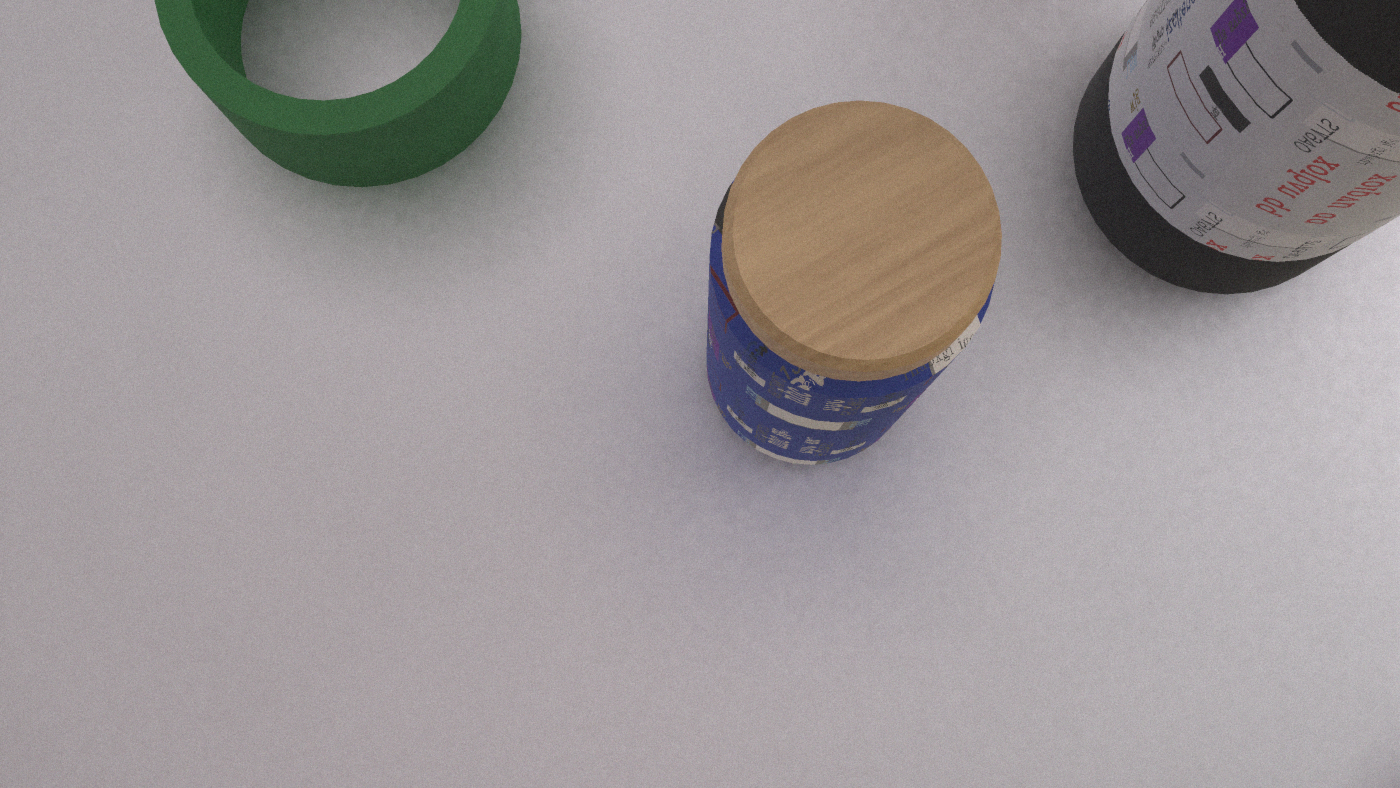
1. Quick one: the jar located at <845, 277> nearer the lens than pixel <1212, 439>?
Yes
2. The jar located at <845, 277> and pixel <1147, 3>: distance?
6.1 inches or so.
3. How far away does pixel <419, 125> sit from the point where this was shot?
Approximately 16.4 inches.
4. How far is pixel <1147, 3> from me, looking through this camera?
I'd estimate 15.5 inches.
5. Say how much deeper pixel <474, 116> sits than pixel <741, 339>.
Estimated 5.0 inches.
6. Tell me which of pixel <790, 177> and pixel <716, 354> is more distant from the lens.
The farther one is pixel <716, 354>.
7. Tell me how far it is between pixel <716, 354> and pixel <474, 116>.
~4.9 inches
